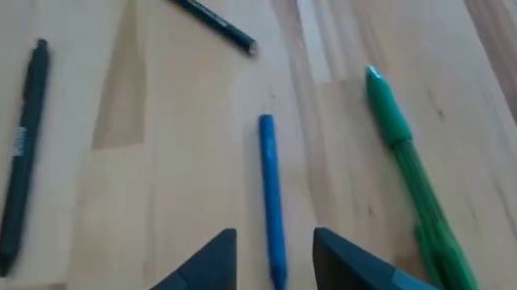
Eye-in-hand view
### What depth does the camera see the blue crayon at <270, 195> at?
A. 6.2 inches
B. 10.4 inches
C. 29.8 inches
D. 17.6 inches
A

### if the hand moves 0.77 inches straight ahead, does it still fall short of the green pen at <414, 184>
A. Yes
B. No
A

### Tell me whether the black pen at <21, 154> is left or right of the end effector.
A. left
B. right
A

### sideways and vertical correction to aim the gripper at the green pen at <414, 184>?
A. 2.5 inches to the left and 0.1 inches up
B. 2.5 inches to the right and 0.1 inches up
B

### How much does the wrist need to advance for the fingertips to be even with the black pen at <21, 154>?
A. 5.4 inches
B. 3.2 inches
B

